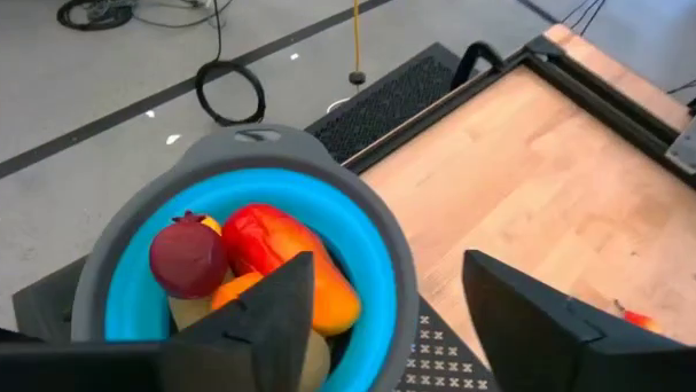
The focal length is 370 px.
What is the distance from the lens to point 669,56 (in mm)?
2275

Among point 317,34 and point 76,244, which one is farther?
point 317,34

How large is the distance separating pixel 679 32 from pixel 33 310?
11.574 ft

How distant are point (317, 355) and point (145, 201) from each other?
150 mm

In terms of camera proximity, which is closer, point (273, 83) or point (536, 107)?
point (536, 107)

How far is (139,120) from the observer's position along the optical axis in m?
1.580

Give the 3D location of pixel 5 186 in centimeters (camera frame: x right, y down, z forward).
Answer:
(-126.8, -3.6, 137.5)

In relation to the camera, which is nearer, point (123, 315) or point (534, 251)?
point (123, 315)

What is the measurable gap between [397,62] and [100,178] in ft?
4.803

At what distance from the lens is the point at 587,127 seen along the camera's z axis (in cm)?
63.0

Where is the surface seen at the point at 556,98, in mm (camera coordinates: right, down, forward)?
(376, -177, 660)

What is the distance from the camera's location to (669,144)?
613mm

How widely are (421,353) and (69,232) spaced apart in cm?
146.0

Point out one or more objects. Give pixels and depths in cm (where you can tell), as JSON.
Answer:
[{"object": "dark red ball", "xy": [189, 255], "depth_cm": 21.7}, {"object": "red-orange oblong fruit", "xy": [283, 255]}]

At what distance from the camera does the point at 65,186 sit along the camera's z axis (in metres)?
1.399

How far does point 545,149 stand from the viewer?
1.956 feet

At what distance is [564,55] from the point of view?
27.29 inches

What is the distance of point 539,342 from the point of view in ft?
0.225
